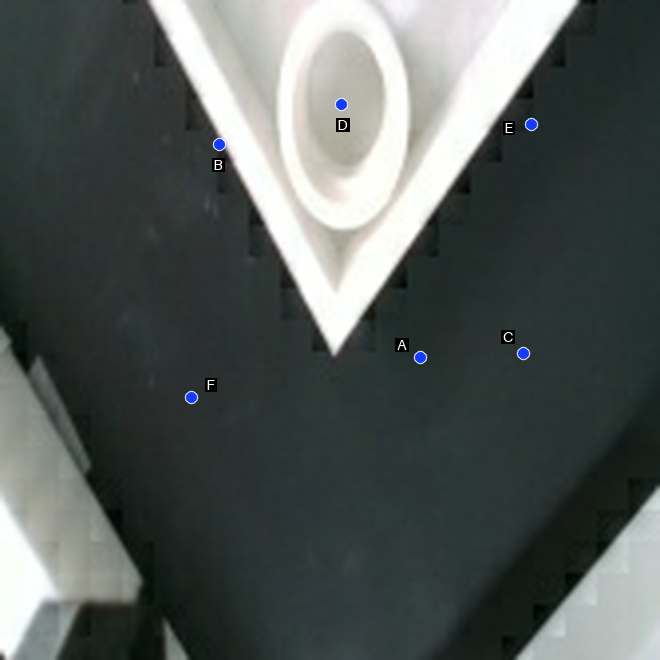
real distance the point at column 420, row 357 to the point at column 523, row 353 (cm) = 3.2
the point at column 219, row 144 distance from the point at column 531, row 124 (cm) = 9.0
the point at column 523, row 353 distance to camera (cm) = 18.8
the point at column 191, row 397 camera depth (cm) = 19.5
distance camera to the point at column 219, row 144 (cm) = 18.2
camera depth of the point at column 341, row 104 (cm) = 17.5
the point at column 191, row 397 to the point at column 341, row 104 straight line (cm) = 6.8
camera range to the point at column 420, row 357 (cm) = 19.0
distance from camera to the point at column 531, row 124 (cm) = 17.6
